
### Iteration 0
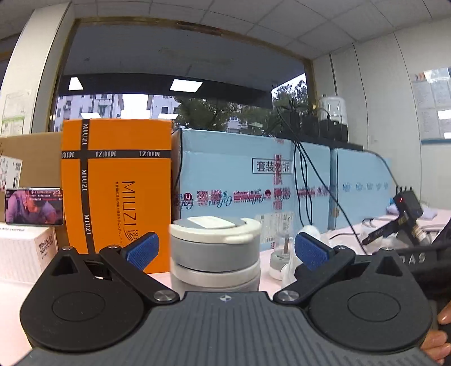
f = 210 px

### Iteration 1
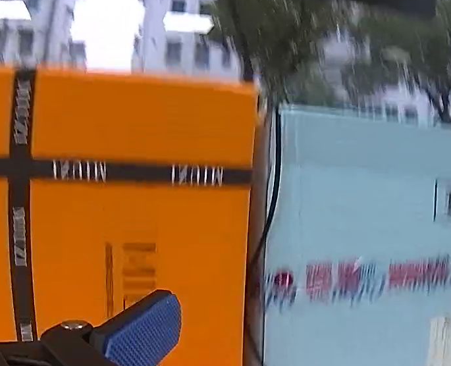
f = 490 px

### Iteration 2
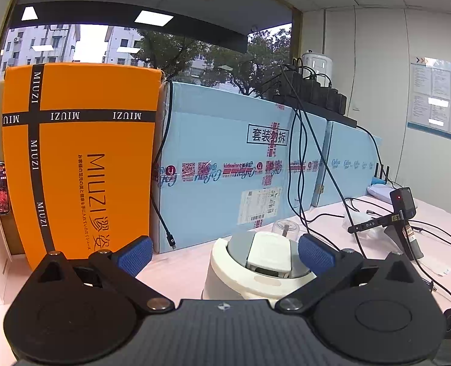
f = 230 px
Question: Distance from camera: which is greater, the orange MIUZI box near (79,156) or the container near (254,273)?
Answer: Depth comparison of the orange MIUZI box near (79,156) and the container near (254,273): the farther is the orange MIUZI box.

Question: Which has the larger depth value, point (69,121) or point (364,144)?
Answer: Of the pair point (69,121) and point (364,144), the one farther out is point (364,144).

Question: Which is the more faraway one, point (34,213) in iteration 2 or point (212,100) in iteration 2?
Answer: Of the pair point (34,213) in iteration 2 and point (212,100) in iteration 2, the one farther out is point (212,100) in iteration 2.

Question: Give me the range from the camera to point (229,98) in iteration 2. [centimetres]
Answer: Point (229,98) in iteration 2 is at a depth of 37.4 cm.

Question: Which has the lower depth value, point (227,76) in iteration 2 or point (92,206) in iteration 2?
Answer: Point (227,76) in iteration 2 and point (92,206) in iteration 2 differ in depth, and the closer of them is point (92,206) in iteration 2.

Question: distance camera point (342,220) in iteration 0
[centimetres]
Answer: The distance between the lens and point (342,220) in iteration 0 is 67.2 cm.

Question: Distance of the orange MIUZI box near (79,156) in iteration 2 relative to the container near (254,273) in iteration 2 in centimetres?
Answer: Measured in 3D, the distance from the container near (254,273) in iteration 2 to the orange MIUZI box near (79,156) in iteration 2 is 24.0 cm.

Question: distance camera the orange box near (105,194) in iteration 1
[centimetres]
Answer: The scene depth at the orange box near (105,194) in iteration 1 is 31.9 cm.

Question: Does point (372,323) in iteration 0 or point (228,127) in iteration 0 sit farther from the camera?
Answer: Of point (372,323) in iteration 0 and point (228,127) in iteration 0, the more remote from the camera is point (228,127) in iteration 0.

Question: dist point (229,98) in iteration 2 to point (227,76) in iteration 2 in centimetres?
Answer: A straight line from point (229,98) in iteration 2 to point (227,76) in iteration 2 would be 359.0 cm long.

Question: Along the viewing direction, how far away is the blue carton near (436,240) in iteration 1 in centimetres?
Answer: Along the camera's viewing axis, the blue carton near (436,240) in iteration 1 is 43.8 cm out.

